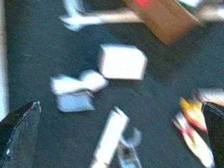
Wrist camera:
Q1. Estimate how far from the lens the small white box located at [121, 61] is. (Unit: cm) Roughly is fine. Say it as you would aloud.
A1. seventy-three centimetres

Q2. I'd like the distance from the camera to the spot at [110, 131]. (Unit: cm) Roughly is fine. Say it as you would aloud.
A2. seventy-three centimetres

Q3. Give me the depth of the spot at [16, 86]. (Unit: cm) Roughly is fine. Say it as you would aloud.
A3. seventy-one centimetres

